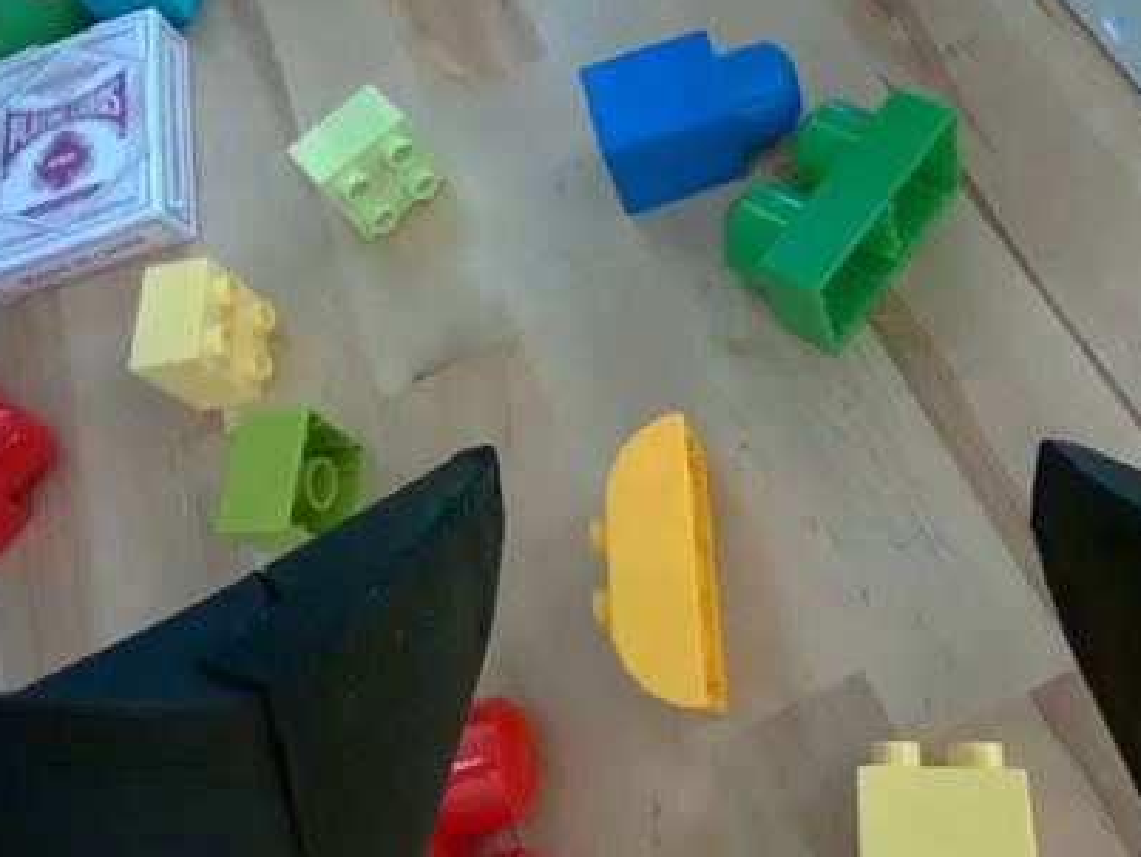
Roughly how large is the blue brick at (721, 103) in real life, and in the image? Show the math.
Physical size ≈ 5.8 cm
Edges: (598, 144), (795, 79)
Size in the image = sqrt((795 - 598)^2 + (144 - 79)^2) = 207 px
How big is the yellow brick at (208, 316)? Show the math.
Physical size ≈ 4.1 cm
Edges: (193, 407), (217, 264)
Size in the image = sqrt((217 - 193)^2 + (407 - 264)^2) = 145 px
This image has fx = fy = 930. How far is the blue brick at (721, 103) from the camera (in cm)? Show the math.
Distance = focal length * physical size / size in the image = 930 * 5.8 / 207 = 26.1 cm
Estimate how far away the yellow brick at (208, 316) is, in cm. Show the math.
Distance = focal length * physical size / size in the image = 930 * 4.1 / 145 = 26.3 cm
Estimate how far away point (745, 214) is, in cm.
24.1
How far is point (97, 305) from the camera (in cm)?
29.4
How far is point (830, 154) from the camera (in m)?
0.245
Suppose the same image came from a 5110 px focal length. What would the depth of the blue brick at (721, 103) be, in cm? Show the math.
Distance = focal length * physical size / size in the image = 5110 * 5.8 / 207 = 143.2 cm
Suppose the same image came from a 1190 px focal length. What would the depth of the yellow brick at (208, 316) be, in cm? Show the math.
Distance = focal length * physical size / size in the image = 1190 * 4.1 / 145 = 33.6 cm
